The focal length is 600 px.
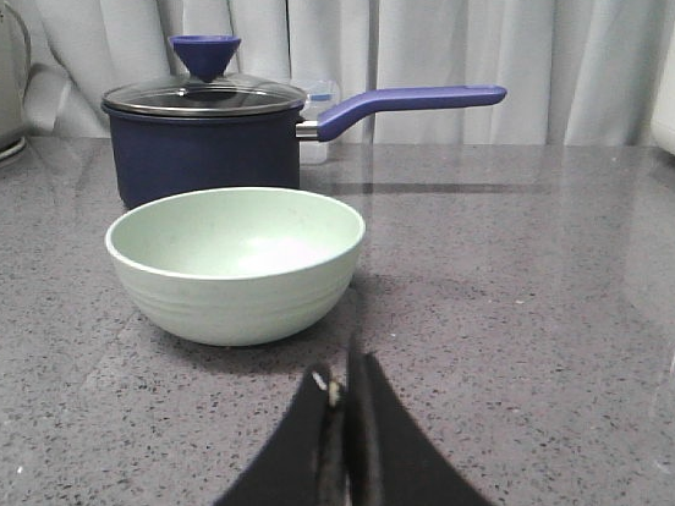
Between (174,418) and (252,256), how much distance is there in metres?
0.143

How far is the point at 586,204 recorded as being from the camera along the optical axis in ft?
1.751

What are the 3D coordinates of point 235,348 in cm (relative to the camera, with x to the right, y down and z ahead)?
(-5.3, 5.0, 31.3)

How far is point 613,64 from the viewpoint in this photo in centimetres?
70.3

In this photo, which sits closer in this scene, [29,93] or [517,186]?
[517,186]

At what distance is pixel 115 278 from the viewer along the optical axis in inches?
15.33

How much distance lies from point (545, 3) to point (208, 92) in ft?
1.375

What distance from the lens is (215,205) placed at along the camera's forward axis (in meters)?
0.379

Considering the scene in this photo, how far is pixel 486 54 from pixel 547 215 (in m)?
0.290

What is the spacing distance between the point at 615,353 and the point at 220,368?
0.199 metres

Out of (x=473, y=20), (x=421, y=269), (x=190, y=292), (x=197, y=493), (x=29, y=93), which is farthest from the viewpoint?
(x=29, y=93)

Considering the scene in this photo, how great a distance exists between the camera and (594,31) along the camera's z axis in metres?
0.681

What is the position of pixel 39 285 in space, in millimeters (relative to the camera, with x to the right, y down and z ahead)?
(-186, 20, 378)

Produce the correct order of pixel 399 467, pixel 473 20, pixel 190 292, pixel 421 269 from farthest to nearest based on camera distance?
pixel 473 20, pixel 421 269, pixel 190 292, pixel 399 467

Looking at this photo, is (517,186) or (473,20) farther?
(473,20)

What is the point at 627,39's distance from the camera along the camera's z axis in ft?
2.267

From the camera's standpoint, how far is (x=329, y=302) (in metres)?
0.300

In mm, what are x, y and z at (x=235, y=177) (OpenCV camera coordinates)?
(-79, -58, 466)

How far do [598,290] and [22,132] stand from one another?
0.637m

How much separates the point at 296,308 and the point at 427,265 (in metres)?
0.154

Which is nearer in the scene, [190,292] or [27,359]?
[190,292]

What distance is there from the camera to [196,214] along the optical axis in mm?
373

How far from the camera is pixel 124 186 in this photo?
0.496 meters
